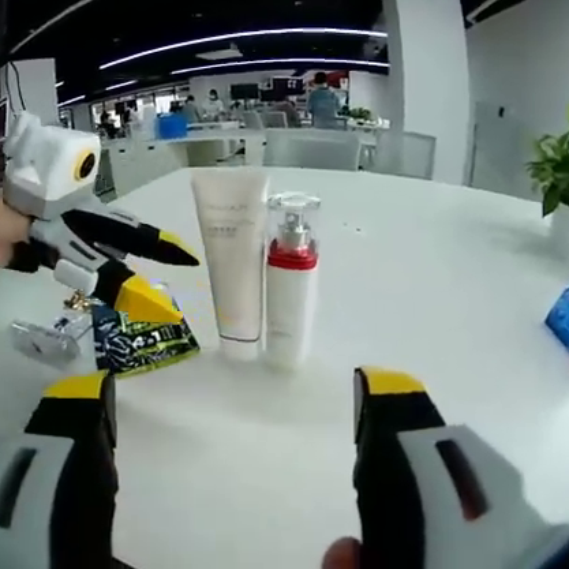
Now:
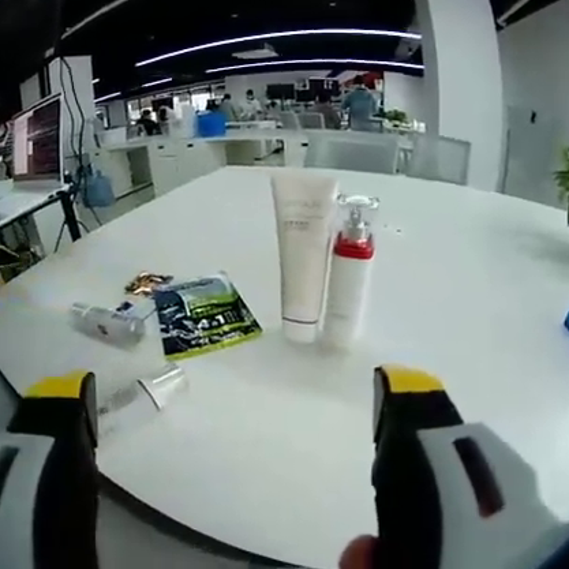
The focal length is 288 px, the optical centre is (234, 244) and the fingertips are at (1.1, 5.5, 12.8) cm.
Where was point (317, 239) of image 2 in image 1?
[248, 247]
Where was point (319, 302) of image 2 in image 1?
[259, 317]
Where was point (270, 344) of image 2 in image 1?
[210, 364]
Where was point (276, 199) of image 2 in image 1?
[198, 204]
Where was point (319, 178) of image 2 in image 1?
[248, 178]
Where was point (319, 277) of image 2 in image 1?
[255, 290]
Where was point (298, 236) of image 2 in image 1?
[226, 244]
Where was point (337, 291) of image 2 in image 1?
[277, 305]
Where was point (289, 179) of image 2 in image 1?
[214, 180]
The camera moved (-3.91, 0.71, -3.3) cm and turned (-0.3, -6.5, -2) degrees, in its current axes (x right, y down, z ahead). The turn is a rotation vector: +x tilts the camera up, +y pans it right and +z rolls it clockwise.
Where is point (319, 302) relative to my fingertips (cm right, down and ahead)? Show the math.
In image 1: (259, 317)
Lens distortion: too large to triangulate
Depth ≈ 28.4 cm
Right of the camera ≈ 8.8 cm
Down from the camera ≈ 5.9 cm
Offset = (right, down, depth) - fingertips = (8.8, 5.9, 28.4) - (1.1, 5.5, 12.8) = (7.7, 0.4, 15.6) cm
Would closing now pinch that exact spot? no
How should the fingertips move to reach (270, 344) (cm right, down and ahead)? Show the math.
In image 1: (210, 364)
Lens distortion: too large to triangulate
Depth ≈ 31.2 cm
Right of the camera ≈ 4.1 cm
Down from the camera ≈ 11.4 cm
Offset = (right, down, depth) - fingertips = (4.1, 11.4, 31.2) - (1.1, 5.5, 12.8) = (3.0, 5.9, 18.4) cm
Would closing now pinch that exact spot? no
